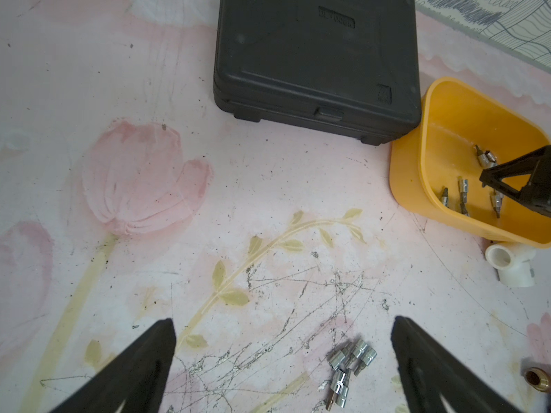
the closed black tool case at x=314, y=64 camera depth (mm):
222
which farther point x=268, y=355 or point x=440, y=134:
point x=440, y=134
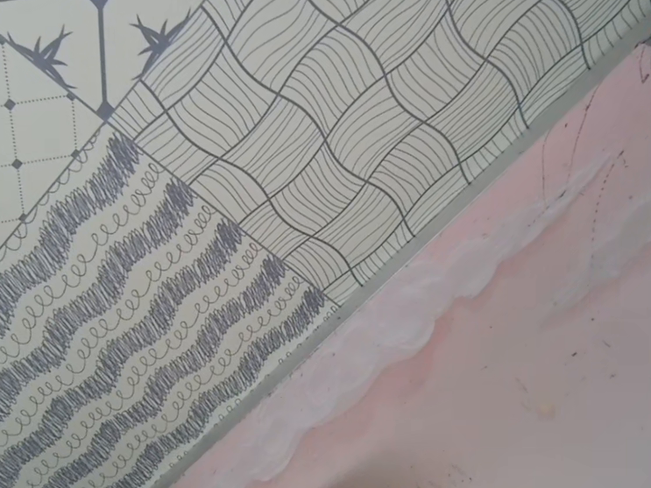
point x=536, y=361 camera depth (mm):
391
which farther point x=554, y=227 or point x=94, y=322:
point x=94, y=322
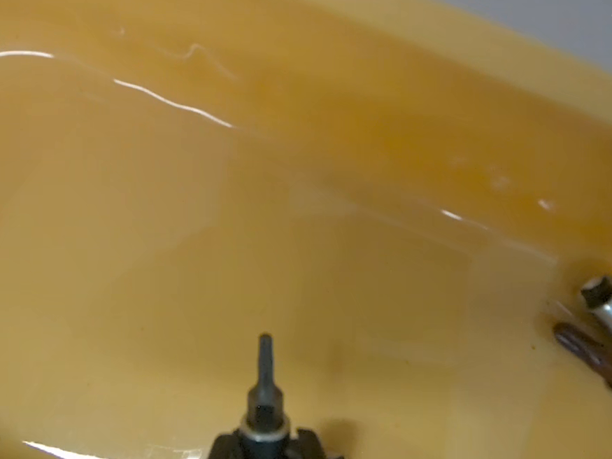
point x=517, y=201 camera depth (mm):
118
